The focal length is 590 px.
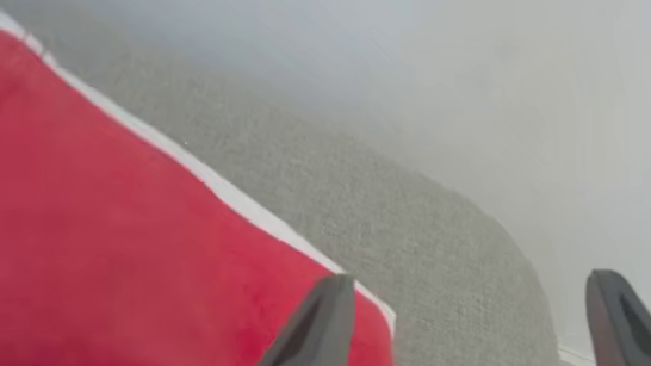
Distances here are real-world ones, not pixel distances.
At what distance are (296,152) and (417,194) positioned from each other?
6.7 centimetres

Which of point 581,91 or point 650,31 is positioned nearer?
point 650,31

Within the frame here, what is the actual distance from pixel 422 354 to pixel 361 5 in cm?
24.0

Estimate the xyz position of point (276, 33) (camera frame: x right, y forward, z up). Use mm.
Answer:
(-28, 417, 95)

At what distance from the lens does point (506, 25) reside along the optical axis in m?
0.372

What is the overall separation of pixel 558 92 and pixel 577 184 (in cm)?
8.9

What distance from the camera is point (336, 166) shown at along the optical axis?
0.943ft

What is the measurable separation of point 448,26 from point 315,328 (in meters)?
0.324

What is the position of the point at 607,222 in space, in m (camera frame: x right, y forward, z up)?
(0.238, 0.464, -0.029)

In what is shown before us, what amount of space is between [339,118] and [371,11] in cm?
8.9

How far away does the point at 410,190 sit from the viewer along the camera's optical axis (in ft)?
0.999

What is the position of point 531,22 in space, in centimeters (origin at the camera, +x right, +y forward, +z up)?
(12.8, 36.7, 10.4)

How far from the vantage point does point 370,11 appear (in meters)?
0.390

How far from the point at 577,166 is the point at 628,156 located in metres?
0.040

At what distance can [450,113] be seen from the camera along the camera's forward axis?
428 millimetres

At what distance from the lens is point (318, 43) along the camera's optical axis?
16.30 inches

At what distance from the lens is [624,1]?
34.2 centimetres

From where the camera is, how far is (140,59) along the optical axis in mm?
265

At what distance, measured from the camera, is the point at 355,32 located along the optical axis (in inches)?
15.86
